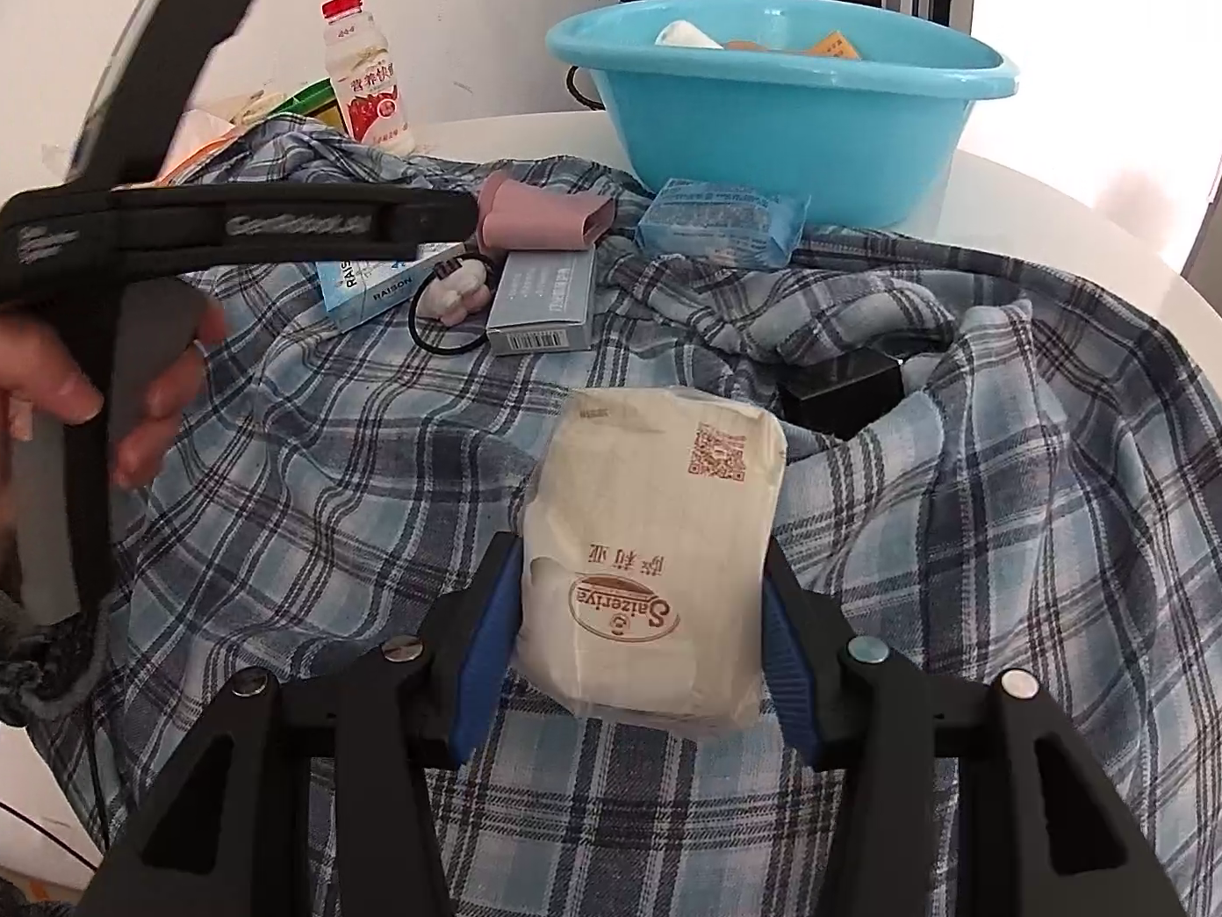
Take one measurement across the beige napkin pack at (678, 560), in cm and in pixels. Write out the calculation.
Actual size ~ 5.2 cm
Endpoints: (524, 545), (763, 569)
Size in pixels = sqrt((763 - 524)**2 + (569 - 545)**2) = 240 px
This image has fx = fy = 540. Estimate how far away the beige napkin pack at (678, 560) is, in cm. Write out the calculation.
Distance from the camera = focal length * actual size / size in pixels = 540 * 5.2 / 240 = 11.7 cm
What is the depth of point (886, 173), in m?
0.246
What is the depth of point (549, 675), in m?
0.102
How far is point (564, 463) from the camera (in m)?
0.124
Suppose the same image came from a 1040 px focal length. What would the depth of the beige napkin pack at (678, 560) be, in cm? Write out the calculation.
Distance from the camera = focal length * actual size / size in pixels = 1040 * 5.2 / 240 = 22.5 cm
